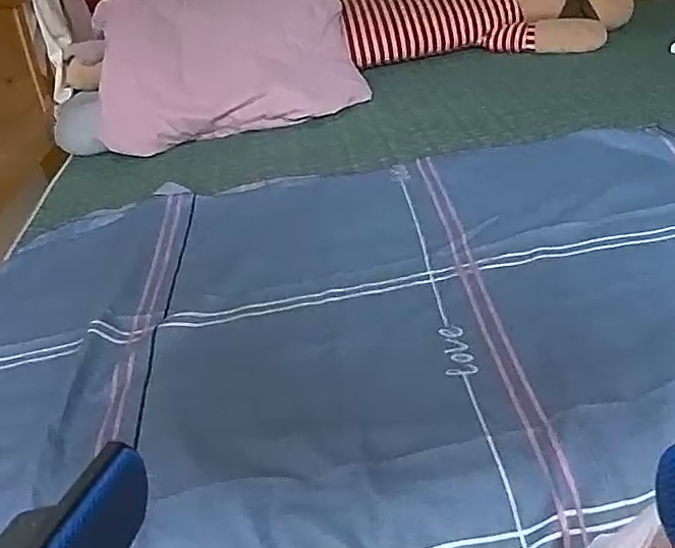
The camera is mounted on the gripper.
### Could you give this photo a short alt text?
A bed with a blue cover, a pink pillow and a stuffed toy lying on a green mat.

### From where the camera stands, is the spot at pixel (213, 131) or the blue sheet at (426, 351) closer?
The blue sheet at (426, 351).

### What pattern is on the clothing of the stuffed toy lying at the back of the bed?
Red and white stripes

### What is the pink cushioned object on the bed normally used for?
Resting your head on

